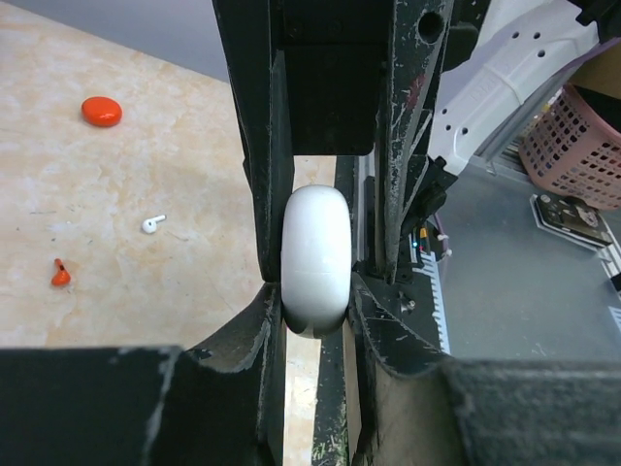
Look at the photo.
<question>The point at [173, 160] and the point at [538, 108]: how much farther off is the second one?
(A) 0.46 m
(B) 1.00 m
(C) 2.18 m
(D) 0.21 m</question>
<answer>D</answer>
<question>Which is closer to where the photo was taken from, the point at [138, 309] or the point at [20, 102]?
(A) the point at [138, 309]
(B) the point at [20, 102]</question>
<answer>A</answer>
<question>Is the point at [275, 280] nearer the camera than the point at [295, 447] is?
(A) Yes
(B) No</question>
<answer>A</answer>
<question>What depth would a depth sensor at the camera report for the point at [13, 254]?
(A) 0.26 m
(B) 0.37 m</question>
<answer>B</answer>
<question>How far is it from the point at [138, 309] over to the point at [13, 254]?
(A) 0.13 m
(B) 0.06 m</question>
<answer>A</answer>
